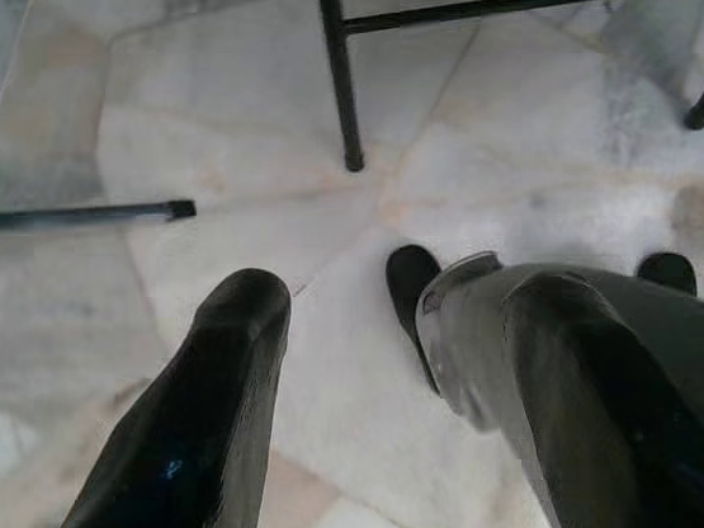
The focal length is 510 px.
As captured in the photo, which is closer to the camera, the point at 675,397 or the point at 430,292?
the point at 675,397

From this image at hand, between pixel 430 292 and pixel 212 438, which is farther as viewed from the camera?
pixel 430 292

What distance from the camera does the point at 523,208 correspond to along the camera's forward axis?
0.567 m

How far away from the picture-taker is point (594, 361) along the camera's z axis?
71 millimetres

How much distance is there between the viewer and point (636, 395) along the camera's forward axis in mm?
64

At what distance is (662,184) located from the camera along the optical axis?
56.3 centimetres

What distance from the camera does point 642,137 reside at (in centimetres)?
56.5

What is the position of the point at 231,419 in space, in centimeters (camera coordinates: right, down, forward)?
(-1.4, 1.9, 6.1)

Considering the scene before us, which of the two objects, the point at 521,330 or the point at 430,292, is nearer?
the point at 521,330

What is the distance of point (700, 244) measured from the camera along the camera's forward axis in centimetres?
55.9

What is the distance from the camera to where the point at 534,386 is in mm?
91

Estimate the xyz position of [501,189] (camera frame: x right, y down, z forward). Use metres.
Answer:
(0.167, -0.082, 0.569)

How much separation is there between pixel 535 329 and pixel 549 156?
534 mm

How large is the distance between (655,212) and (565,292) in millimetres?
563

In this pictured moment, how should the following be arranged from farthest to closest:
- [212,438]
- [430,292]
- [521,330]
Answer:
1. [430,292]
2. [521,330]
3. [212,438]

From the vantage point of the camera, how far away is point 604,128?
1.868ft

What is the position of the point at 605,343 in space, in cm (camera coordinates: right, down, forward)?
(3.7, 1.2, 7.3)

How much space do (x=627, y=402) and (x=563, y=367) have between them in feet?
0.046

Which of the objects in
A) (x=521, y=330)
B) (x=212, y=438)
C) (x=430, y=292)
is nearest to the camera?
(x=212, y=438)

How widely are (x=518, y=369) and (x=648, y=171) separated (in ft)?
1.854

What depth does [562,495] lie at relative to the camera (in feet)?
0.262

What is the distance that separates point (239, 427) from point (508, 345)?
0.210 ft
